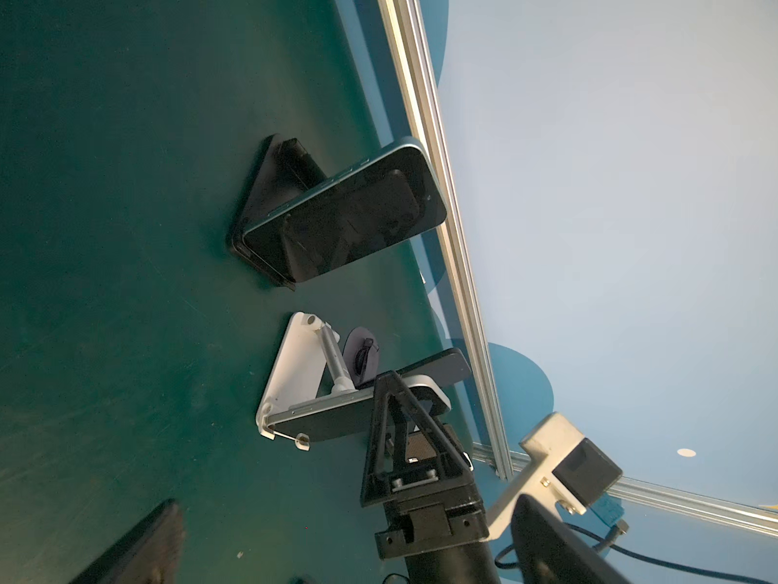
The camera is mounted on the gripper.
left or right to line up w/ the silver phone at pixel [332, 419]?
left

depth from camera for the silver phone at pixel [332, 419]
Round it.
approx. 26 cm

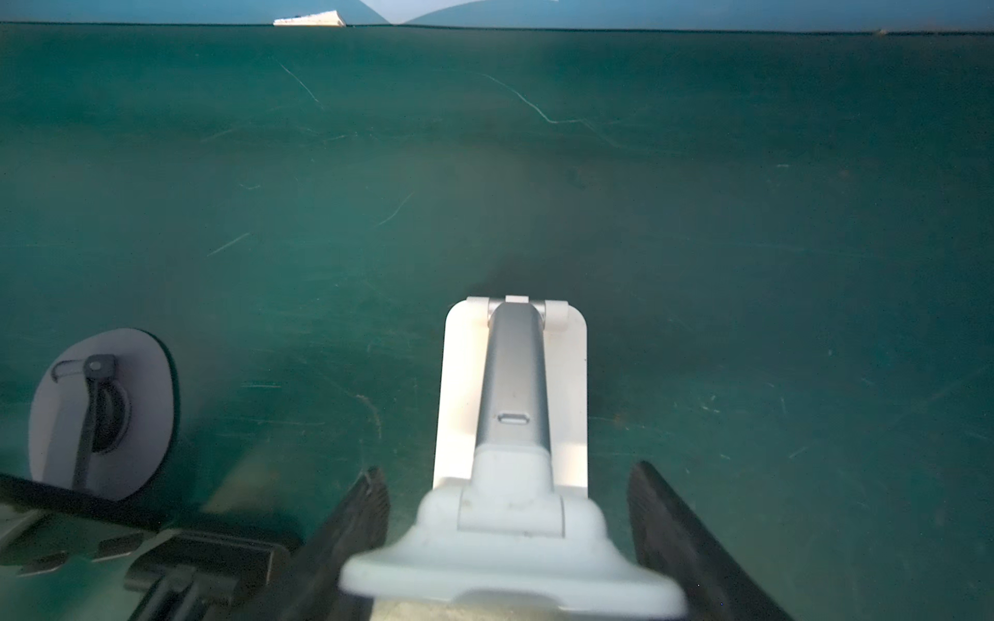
depth from camera for the empty white stand at pixel [511, 397]
Round it.
approx. 11 cm

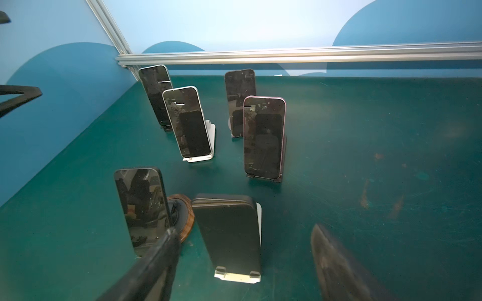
depth from camera for the white lipped stand at pixel [237, 276]
Round it.
approx. 25 cm

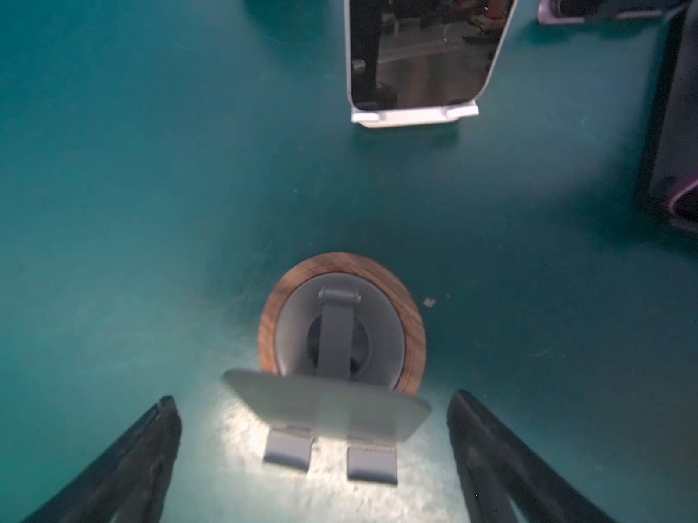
depth from camera for the white-edged phone at pixel [423, 51]
Round it.
approx. 15 cm

